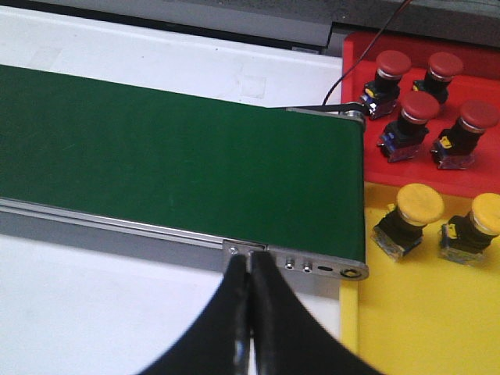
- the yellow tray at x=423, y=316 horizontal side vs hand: right
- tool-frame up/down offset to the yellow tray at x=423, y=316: 15.7 cm down
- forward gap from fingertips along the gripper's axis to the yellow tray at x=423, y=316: 17.0 cm
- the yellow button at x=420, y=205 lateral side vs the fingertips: right
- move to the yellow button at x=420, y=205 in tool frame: 13.9 cm right, 5.9 cm down, 18.5 cm forward
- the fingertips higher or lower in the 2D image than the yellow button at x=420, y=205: lower
